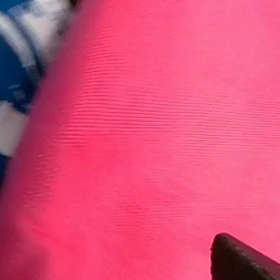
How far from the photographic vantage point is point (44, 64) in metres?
0.217

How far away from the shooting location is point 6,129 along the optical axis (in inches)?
7.91

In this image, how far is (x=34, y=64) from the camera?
8.42 inches

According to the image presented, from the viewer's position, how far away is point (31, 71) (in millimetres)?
213
